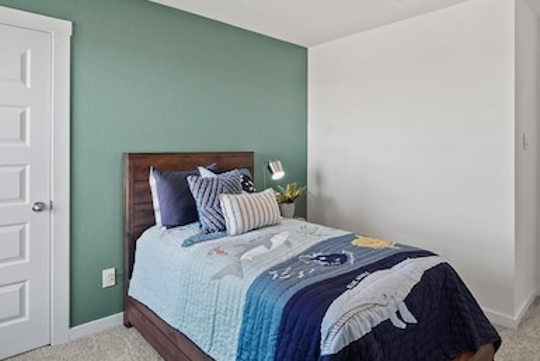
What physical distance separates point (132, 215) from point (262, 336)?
1.65m

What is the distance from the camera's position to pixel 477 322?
1.87 meters

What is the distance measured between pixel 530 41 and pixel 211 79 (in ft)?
9.07

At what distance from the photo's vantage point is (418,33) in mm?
3047

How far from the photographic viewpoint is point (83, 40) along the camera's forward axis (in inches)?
105

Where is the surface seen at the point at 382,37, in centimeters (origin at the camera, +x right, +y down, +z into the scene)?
(109, -139, 336)

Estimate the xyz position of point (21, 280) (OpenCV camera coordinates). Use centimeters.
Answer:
(-155, 61, 262)

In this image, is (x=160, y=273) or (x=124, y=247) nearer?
(x=160, y=273)

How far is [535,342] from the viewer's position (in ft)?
8.15

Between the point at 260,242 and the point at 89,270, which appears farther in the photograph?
the point at 89,270

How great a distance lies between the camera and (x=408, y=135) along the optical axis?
10.5 ft

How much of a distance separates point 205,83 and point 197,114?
0.29 metres

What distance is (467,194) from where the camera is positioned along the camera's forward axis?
9.33ft

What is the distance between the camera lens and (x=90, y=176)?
280 centimetres

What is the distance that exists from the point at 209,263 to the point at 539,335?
2.35m

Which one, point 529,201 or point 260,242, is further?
point 529,201

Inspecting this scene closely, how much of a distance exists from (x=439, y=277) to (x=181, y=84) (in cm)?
243

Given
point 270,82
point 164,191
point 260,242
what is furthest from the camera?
point 270,82

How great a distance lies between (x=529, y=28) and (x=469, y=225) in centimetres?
169

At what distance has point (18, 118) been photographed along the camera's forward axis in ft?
8.16

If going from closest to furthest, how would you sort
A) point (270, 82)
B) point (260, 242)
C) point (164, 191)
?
point (260, 242) → point (164, 191) → point (270, 82)

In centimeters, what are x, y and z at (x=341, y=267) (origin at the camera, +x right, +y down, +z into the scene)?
(37, 43, 190)

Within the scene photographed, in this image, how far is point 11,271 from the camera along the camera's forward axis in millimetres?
2577
